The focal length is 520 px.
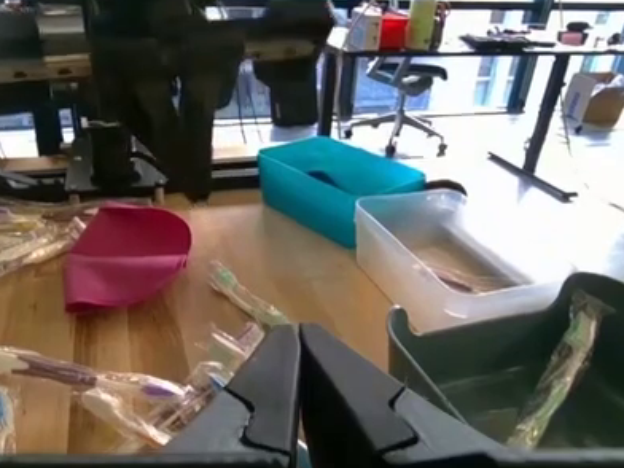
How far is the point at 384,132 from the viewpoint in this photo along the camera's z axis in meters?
3.685

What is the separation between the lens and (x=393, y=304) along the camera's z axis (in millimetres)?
493

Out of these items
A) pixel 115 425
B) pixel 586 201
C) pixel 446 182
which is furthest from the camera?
pixel 586 201

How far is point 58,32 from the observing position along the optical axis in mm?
233

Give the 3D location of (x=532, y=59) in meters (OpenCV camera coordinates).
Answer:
(1.625, -1.295, 4.075)

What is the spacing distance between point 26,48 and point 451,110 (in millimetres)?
4147

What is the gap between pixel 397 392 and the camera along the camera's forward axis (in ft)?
0.243

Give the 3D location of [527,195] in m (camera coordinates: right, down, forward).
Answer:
(1.189, -0.214, 3.024)

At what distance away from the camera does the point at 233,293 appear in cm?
48.4

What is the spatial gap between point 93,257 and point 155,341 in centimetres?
12.7

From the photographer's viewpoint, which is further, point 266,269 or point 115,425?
point 266,269

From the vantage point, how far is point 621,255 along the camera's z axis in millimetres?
2448

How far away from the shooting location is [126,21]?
0.779 feet

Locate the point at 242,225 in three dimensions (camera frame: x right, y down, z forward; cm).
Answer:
(-8.4, -1.0, 61.5)

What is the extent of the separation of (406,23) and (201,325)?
2.180 metres

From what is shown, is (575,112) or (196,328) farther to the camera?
(575,112)

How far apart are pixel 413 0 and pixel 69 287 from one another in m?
2.252

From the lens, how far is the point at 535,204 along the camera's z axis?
9.560 feet

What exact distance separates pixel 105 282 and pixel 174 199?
240mm

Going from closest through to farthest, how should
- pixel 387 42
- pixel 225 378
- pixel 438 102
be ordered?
pixel 225 378 → pixel 387 42 → pixel 438 102

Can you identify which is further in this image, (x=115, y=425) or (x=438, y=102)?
(x=438, y=102)

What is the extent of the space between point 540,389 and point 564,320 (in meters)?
0.068

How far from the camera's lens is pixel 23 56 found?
0.743 feet
